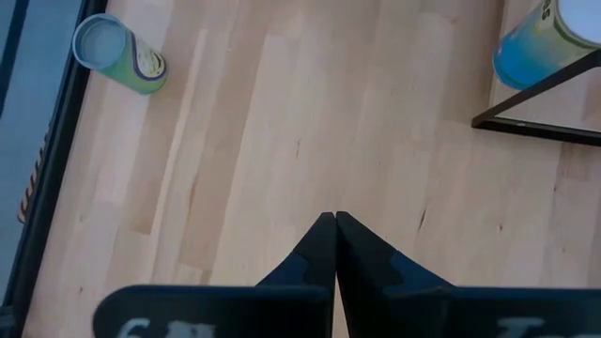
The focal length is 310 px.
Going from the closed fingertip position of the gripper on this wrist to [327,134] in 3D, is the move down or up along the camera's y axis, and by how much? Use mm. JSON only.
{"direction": "up", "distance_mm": 66}

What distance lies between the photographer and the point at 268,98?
0.395 m

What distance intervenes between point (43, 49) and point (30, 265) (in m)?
1.501

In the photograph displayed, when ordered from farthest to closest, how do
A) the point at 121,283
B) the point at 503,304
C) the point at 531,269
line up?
the point at 121,283 → the point at 531,269 → the point at 503,304

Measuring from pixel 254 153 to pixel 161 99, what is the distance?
5.98 inches

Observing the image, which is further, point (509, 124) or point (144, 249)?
point (144, 249)

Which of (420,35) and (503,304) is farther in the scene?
(420,35)

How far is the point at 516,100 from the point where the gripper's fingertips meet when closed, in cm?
25.8

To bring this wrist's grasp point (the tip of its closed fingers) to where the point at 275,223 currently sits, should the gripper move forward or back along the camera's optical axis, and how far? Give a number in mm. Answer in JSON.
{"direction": "forward", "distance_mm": 270}

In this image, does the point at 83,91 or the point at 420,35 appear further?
the point at 83,91

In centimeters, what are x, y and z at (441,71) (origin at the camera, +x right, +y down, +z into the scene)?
(17.2, -12.3, 37.2)

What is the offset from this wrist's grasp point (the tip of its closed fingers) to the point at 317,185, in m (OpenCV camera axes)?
(0.008, -0.002, 0.268)

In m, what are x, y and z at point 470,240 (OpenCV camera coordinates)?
(0.196, 0.081, 0.351)

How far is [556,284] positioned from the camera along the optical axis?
338 mm

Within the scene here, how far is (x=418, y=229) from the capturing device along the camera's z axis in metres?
0.359

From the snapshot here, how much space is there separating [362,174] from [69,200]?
0.398 metres

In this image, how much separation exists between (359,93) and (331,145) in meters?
0.075

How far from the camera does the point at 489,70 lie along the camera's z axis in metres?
0.366

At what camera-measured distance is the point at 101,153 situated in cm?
41.4

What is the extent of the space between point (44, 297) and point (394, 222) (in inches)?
18.65

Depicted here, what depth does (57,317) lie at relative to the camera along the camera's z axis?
1.314ft

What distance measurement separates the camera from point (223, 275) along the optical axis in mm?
380

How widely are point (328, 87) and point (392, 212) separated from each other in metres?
0.175

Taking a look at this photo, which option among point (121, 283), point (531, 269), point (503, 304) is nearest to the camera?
point (503, 304)

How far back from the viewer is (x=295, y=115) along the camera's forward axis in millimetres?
389

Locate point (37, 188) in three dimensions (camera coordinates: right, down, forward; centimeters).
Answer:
(-35.6, 2.2, 40.1)

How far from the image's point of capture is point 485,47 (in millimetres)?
369
